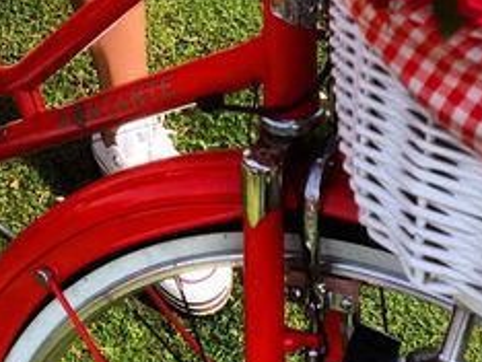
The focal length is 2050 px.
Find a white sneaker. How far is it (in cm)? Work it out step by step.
Location: (143, 151)
Edge pixels: (124, 124), (209, 315)
Span in the image = √((209 − 124)² + (315 − 124)²) = 209 px
Physical span ≈ 20.4 cm
Distance from the camera = focal length × physical span ÷ span in the image = 2050 × 20.4 ÷ 209 = 200.1 cm
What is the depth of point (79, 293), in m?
1.478
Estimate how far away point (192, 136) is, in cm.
217.8
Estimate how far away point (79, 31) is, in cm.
157.5
